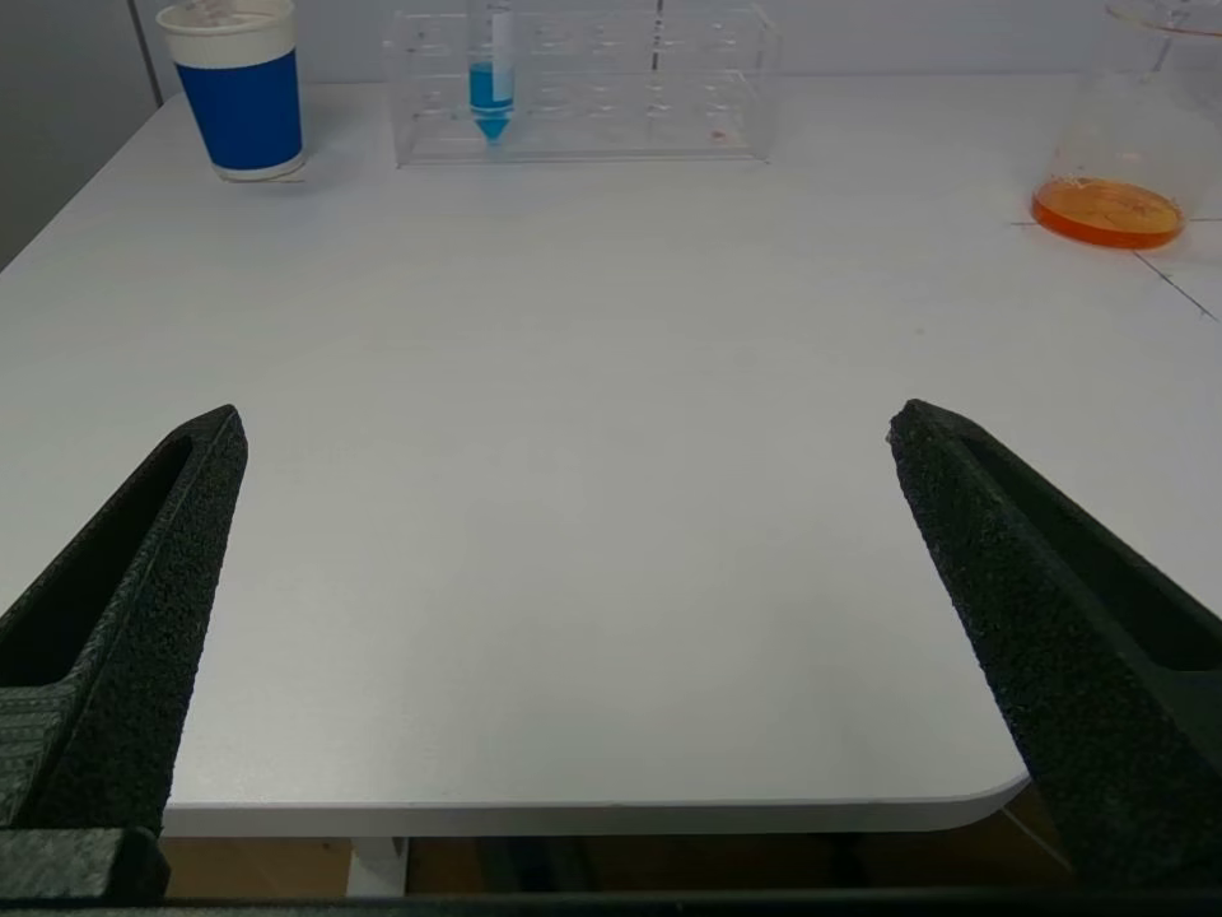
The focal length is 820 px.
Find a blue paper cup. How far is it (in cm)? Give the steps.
Position in the image: (231, 49)
Edges: (186, 93), (297, 86)
Apparent size = sqrt((297 - 186)^2 + (93 - 86)^2) = 111 px
True size: about 6.5 cm
Distance = focal length * true size / apparent size = 820 * 6.5 / 111 = 48.0 cm
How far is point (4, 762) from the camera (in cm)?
6.8
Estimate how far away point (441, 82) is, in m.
0.539
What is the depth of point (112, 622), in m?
0.082
